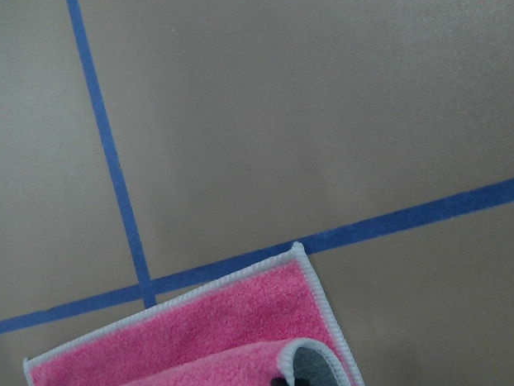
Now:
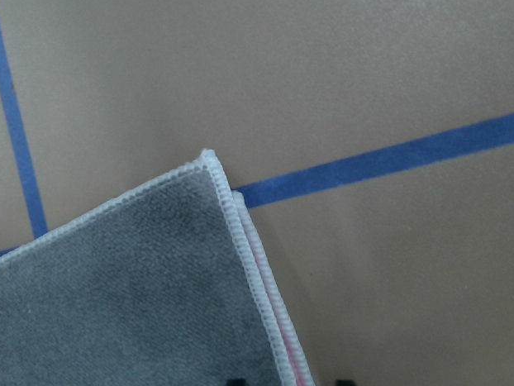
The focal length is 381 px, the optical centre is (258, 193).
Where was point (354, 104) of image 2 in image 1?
[385, 174]
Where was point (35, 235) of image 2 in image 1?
[139, 278]
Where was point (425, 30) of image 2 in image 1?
[437, 118]
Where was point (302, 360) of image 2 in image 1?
[356, 374]
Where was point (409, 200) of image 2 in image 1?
[434, 247]
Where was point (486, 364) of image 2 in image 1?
[504, 374]
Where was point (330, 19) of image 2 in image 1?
[363, 111]
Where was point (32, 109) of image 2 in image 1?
[135, 181]
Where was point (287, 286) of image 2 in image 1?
[341, 315]
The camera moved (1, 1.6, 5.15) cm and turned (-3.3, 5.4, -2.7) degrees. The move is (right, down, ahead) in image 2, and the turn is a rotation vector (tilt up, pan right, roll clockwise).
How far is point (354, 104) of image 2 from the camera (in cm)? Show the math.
In image 1: (385, 174)
Lens distortion: small
Without the rotation = (385, 174) rotated by (3.3, -5.4, 2.7) degrees = (348, 158)
Parallax in y = 158 - 104 = 54 px
Pixels from centre = 158 - 193 = -35 px
Depth = (focal length · move down - pixels from centre · move ahead) / parallax = (381 · 1.6 - (-35) · 5.15) / 54 = (609.6 - (-180.25)) / 54 = 789.85 / 54 = 14.6 cm
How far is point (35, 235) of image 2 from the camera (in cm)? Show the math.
In image 1: (139, 278)
Lens distortion: small
Without the rotation = (139, 278) rotated by (3.3, -5.4, 2.7) degrees = (96, 251)
Parallax in x = 96 - 35 = 61 px
Pixels from centre = 96 - 258 = -162 px
Depth = (focal length · move right - pixels from centre · move ahead) / parallax = (381 · 1 - (-162) · 5.15) / 61 = (381 - (-834.3)) / 61 = 1215.3 / 61 = 19.9 cm
